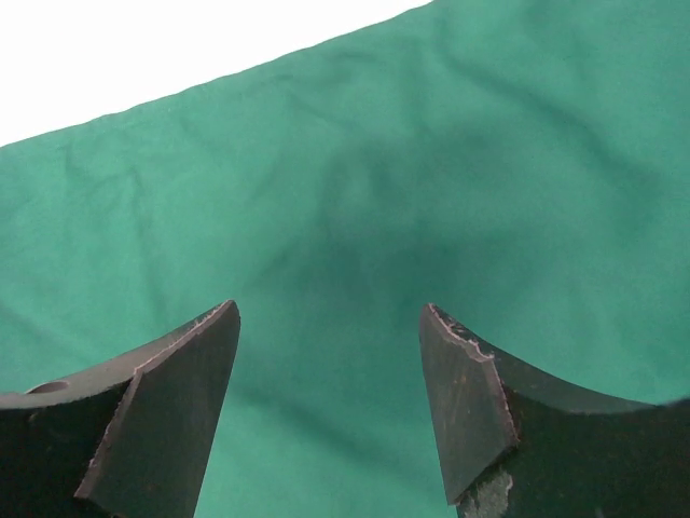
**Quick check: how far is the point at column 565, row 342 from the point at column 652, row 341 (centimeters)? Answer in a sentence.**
The straight-line distance between the point at column 565, row 342 and the point at column 652, row 341 is 3.7 centimeters.

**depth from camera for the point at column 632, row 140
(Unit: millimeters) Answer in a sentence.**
From the viewpoint of this photo, the point at column 632, row 140 is 174 millimeters away.

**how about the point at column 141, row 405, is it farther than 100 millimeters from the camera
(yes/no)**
no

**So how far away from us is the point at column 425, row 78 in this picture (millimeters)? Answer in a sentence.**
The point at column 425, row 78 lies at roughly 181 millimeters from the camera.

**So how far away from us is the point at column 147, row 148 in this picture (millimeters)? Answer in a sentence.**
The z-distance from the camera to the point at column 147, row 148 is 201 millimeters.

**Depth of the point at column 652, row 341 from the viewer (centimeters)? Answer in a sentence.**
From where the picture was taken, the point at column 652, row 341 is about 18.3 centimeters away.

